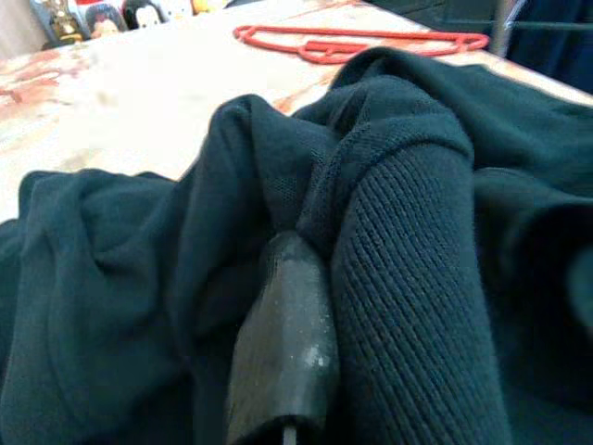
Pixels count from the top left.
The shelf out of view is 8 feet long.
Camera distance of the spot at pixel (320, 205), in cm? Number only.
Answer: 6.8
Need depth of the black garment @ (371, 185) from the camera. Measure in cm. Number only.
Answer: 6.0
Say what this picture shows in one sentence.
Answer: A close-up of a dark garment with a ribbed section lies on a light, patterned surface, with a red hanger behind it.
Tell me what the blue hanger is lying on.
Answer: The hanger is red, not blue; it's on a light, patterned surface.
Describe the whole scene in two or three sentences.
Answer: A crumpled dark garment fills most of the view, with a ribbed part standing up near the middle and a dark gripper finger pressed against the fabric. Behind it, a red plastic hanger lies on a pale surface with reddish patterns. A few small colorful figures are partly visible at the top left.
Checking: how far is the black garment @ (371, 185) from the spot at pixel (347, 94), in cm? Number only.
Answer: 5.2
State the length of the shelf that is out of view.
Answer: The shelf is 8 feet long.
